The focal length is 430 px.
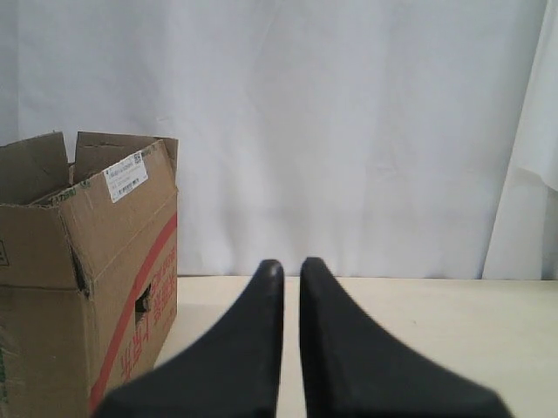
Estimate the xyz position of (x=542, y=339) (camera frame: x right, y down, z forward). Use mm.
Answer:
(343, 191, 561)

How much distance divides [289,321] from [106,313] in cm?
28.9

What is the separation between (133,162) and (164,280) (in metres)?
0.160

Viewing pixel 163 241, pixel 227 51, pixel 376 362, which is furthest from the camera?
pixel 227 51

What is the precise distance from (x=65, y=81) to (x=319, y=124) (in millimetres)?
366

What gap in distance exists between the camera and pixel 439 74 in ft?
2.040

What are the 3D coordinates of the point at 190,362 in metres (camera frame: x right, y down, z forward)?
(-0.013, 0.026, 0.065)

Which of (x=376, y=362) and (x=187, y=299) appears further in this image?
(x=187, y=299)

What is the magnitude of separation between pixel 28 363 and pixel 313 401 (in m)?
0.306

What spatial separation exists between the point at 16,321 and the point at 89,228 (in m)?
0.081

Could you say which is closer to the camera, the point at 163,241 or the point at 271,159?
the point at 163,241

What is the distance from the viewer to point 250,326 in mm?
79

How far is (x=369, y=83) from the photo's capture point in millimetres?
623

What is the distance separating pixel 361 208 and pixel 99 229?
440mm

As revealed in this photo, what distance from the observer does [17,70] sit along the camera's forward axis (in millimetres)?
607

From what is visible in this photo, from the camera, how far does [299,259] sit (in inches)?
27.62

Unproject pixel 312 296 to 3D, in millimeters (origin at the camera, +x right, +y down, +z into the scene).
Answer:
(8, 23, 95)

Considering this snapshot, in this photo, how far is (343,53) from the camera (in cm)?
61.0

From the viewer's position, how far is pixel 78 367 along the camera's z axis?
1.038 ft

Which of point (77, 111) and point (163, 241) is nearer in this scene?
point (163, 241)

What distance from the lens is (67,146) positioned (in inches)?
24.89

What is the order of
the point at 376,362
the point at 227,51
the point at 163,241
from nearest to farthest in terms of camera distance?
the point at 376,362 < the point at 163,241 < the point at 227,51

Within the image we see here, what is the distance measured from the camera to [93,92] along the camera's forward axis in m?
0.617
